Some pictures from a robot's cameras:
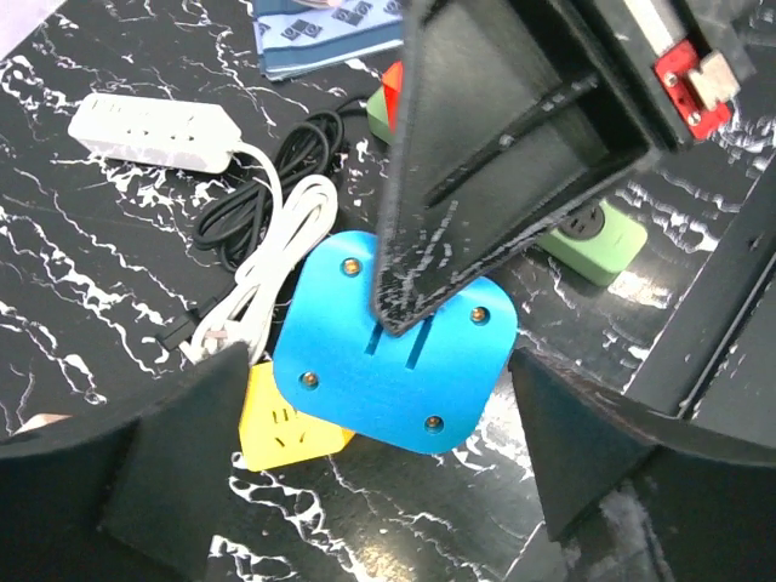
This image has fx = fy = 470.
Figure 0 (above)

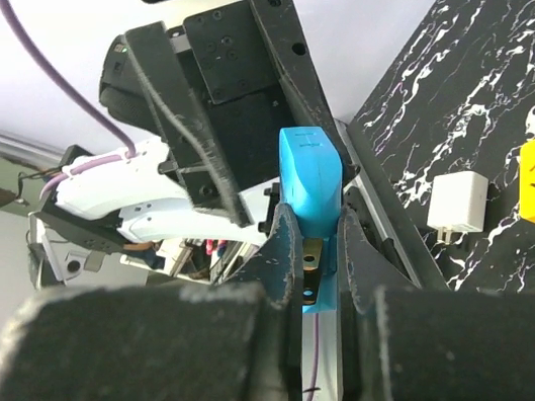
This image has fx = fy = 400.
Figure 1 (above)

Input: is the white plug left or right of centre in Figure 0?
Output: left
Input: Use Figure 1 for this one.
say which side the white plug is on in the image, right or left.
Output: right
